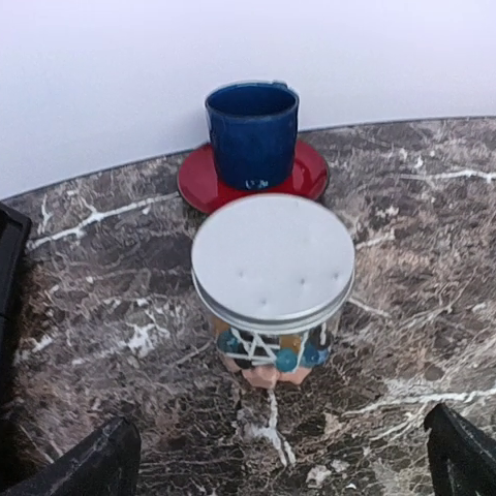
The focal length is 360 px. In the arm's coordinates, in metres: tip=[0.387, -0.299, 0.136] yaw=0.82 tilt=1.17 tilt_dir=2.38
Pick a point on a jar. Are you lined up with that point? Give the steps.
Jar: at (274, 255)
Where the gripper would land, going straight down: (276, 480)
Offset right in the picture ≈ -0.002 m
Offset up in the picture ≈ 0.095 m
Picture right, in the arm's axes = (cos(yaw), sin(yaw)) = (cos(0.82), sin(0.82)) = (0.682, 0.731)
Picture up, in the arm's axes = (-sin(yaw), cos(yaw)) = (-0.731, 0.682)
Move = offset right × picture right + offset up × picture up = -0.002 × (0.682, 0.731) + 0.095 × (-0.731, 0.682) = (-0.071, 0.063) m
Target = tip + move = (0.387, -0.299) + (-0.071, 0.063) = (0.316, -0.236) m
Length of the move = √((-0.071)² + 0.063²) = 0.095 m
Lined up (within 0.02 m)? 0.095 ≥ 0.02, so no
